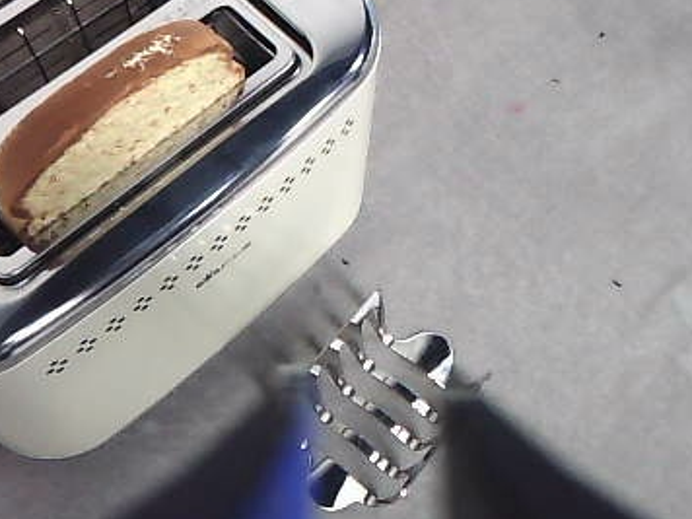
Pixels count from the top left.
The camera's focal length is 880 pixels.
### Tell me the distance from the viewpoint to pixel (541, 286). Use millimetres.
535

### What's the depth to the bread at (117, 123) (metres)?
0.313

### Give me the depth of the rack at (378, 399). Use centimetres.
50.6

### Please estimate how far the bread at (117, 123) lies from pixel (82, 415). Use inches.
6.7

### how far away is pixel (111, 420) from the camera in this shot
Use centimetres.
45.9

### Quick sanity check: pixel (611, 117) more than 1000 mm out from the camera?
No

